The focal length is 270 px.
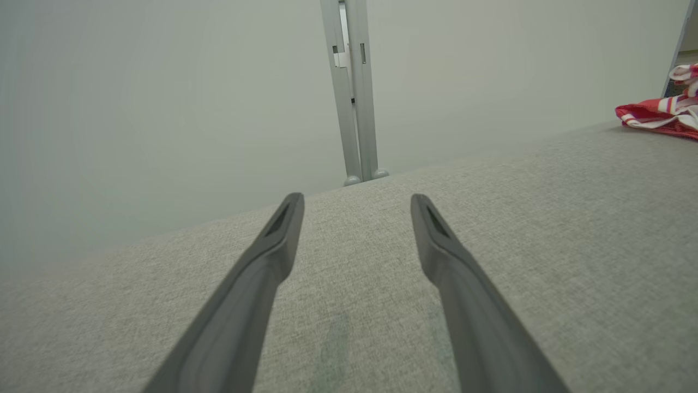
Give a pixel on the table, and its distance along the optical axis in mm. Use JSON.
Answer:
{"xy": [545, 219], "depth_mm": 179}

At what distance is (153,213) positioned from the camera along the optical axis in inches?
20.34

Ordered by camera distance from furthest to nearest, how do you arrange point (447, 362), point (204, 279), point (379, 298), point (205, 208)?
point (205, 208) > point (204, 279) > point (379, 298) > point (447, 362)

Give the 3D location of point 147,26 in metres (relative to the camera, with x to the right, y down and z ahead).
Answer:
(-0.313, -0.255, 0.397)

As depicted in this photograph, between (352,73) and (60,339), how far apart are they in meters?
0.517

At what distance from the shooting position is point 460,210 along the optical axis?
0.204 meters

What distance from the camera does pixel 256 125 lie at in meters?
0.505

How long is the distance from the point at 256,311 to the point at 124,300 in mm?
164

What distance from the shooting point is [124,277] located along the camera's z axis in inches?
7.46

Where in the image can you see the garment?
(654, 111)

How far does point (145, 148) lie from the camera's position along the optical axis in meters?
0.467

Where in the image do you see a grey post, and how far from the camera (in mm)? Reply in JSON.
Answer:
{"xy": [351, 93], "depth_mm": 531}

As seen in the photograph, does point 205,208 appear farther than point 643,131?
Yes

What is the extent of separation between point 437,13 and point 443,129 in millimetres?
236

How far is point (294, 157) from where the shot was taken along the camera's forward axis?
551mm

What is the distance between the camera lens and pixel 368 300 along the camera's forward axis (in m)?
0.141

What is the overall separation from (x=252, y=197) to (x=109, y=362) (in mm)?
448

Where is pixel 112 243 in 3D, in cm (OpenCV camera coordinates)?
(-47.3, 10.7, 51.7)

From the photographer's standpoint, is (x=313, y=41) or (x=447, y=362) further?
(x=313, y=41)

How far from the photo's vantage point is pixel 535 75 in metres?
0.633
